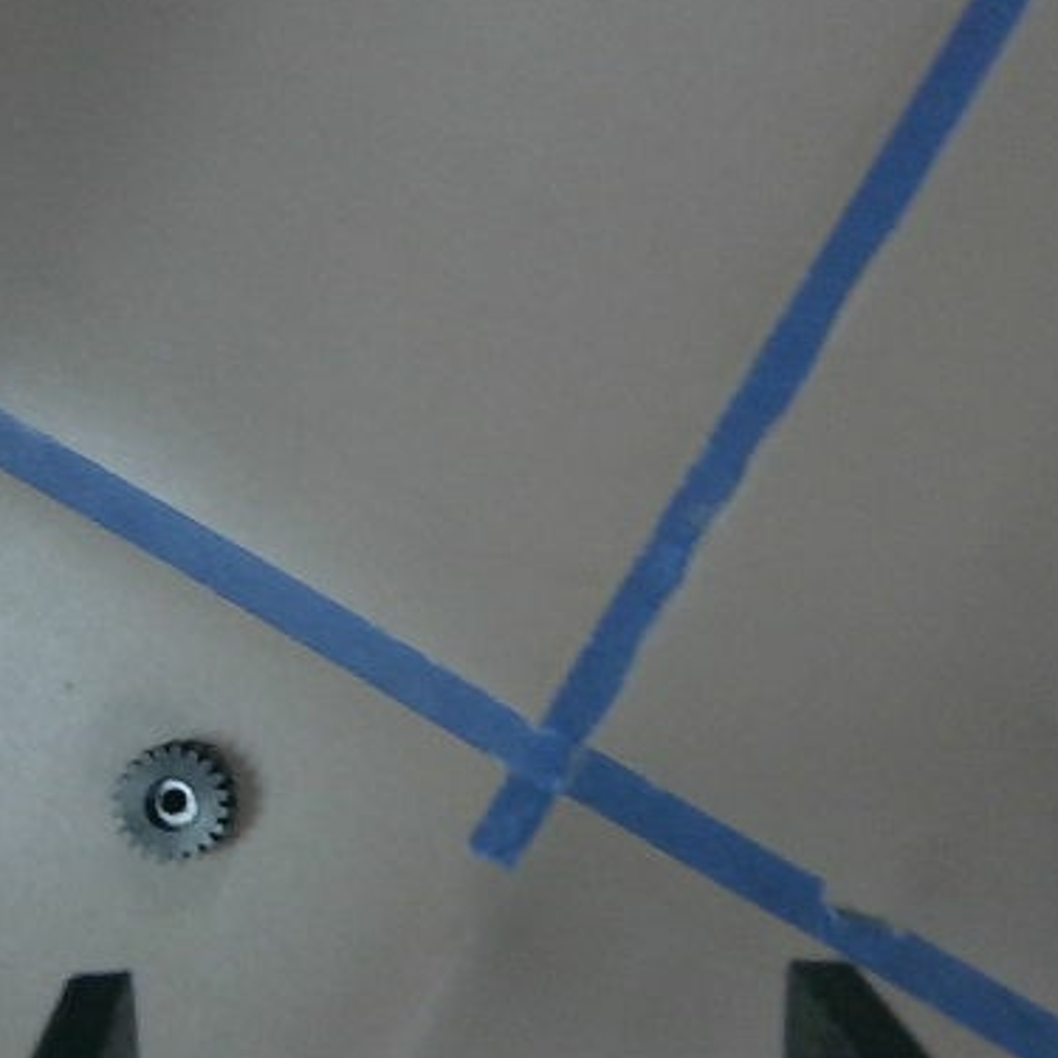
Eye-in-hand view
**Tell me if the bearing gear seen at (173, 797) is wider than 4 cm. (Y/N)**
N

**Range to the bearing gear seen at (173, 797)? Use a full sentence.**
From the lens, the bearing gear seen at (173, 797) is about 9.6 in away.

